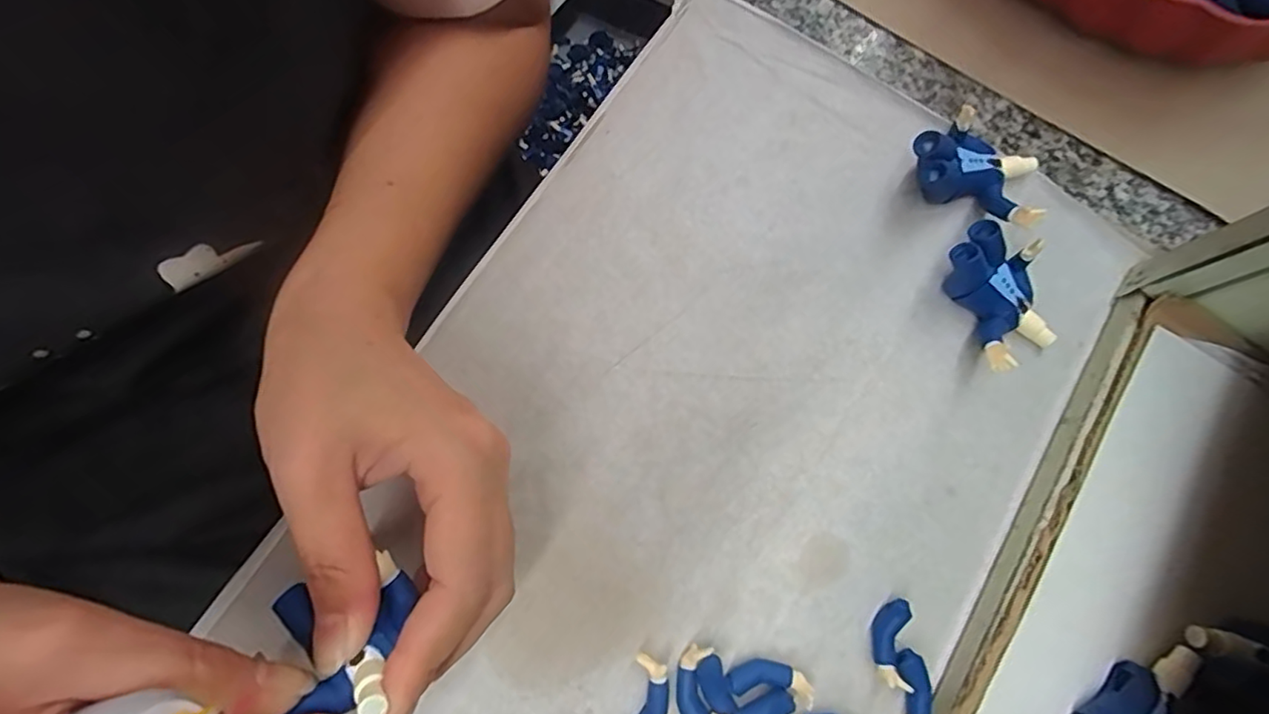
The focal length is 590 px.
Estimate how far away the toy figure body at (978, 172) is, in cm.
24.3
